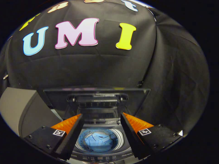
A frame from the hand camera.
**Question:** Depth to the spot at (166, 89), please. Answer in mm. Leave out the unit.
**Answer:** 572

**Question:** Which object lies further away from the lens, the spot at (144, 132) or the spot at (117, 54)?
**Answer:** spot at (117, 54)

**Question:** So how far away from us is the spot at (115, 42) in this picture? Answer in mm. Leave out the unit.
**Answer:** 531

**Question:** what is distance of the spot at (159, 77) to the camera
Answer in mm. Leave out the unit.
**Answer:** 630

**Question:** How far does the spot at (76, 66) lie from the point of view of this shot? Answer in mm. Leave out the unit.
**Answer:** 577

**Question:** In this picture, how far from the camera is the spot at (144, 74)? Answer in mm. Leave out the unit.
**Answer:** 804

